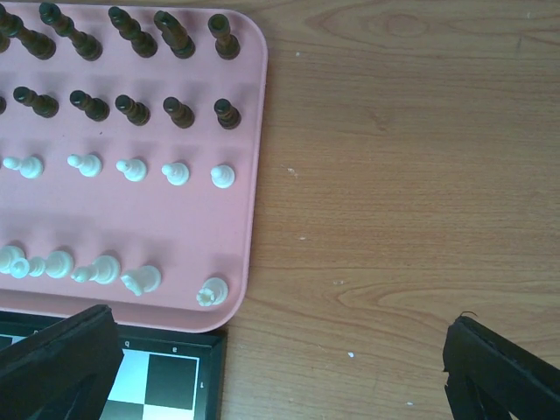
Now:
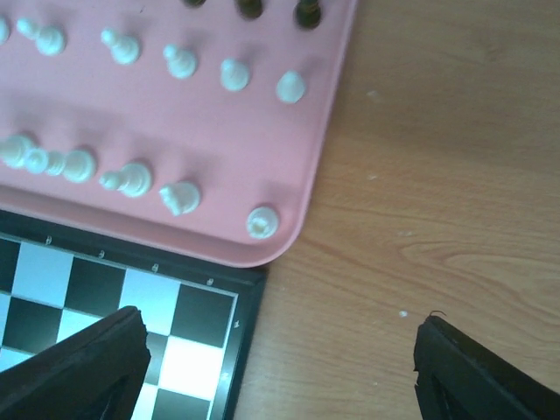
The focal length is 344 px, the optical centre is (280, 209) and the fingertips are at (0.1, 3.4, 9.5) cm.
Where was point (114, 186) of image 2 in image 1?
[85, 278]
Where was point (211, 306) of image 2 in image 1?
[178, 371]
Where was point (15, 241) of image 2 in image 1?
[9, 336]
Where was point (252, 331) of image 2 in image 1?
[220, 389]
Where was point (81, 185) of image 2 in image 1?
[61, 280]
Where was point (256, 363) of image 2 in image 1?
out of view
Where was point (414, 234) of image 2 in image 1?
[346, 281]
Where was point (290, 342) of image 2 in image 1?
[255, 396]
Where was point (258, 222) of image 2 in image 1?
[205, 292]
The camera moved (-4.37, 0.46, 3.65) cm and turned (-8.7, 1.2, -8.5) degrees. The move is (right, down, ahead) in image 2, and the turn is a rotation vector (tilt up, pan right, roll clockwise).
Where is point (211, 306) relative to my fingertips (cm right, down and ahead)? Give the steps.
Same point in image 1: (178, 371)
Lens distortion: small
Corrected for the turn = (178, 371) rotated by (8.7, -1.2, 8.5) degrees = (158, 296)
Disparity in x = 158 - 211 = -53 px
Pixels from centre = 158 - 280 = -122 px
Depth = (focal length * move right - pixels from centre * move ahead) / disparity = (344 * (-4.37) - (-122) * 3.65) / (-53) = (-1503.28 - (-445.3)) / (-53) = -1057.98 / (-53) = 20.0 cm
Right of the camera = (x - centre x) * depth / focal length = (211 - 280) * 20.0 / 344 = -4.0 cm
Down from the camera = (y - centre y) * depth / focal length = (306 - 209) * 20.0 / 344 = 5.6 cm
Offset = (right, down, depth) - fingertips = (-4.0, 5.6, 20.0) - (0.1, 3.4, 9.5) = (-4.1, 2.2, 10.5) cm
Is that point where the fingertips would close? no
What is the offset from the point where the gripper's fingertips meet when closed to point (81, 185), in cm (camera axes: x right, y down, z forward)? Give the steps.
Same point in image 1: (61, 280)
Lens distortion: small
Corrected for the turn = (61, 280) rotated by (8.7, -1.2, 8.5) degrees = (49, 194)
Disparity in x = 49 - 81 = -32 px
Pixels from centre = 49 - 280 = -231 px
Depth = (focal length * move right - pixels from centre * move ahead) / disparity = (344 * (-4.37) - (-231) * 3.65) / (-32) = (-1503.28 - (-843.15)) / (-32) = -660.13 / (-32) = 20.6 cm
Right of the camera ≈ -12.1 cm
Down from the camera ≈ -1.5 cm
Offset = (right, down, depth) - fingertips = (-12.1, -1.5, 20.6) - (0.1, 3.4, 9.5) = (-12.2, -4.9, 11.1) cm
Is that point where the fingertips would close? no
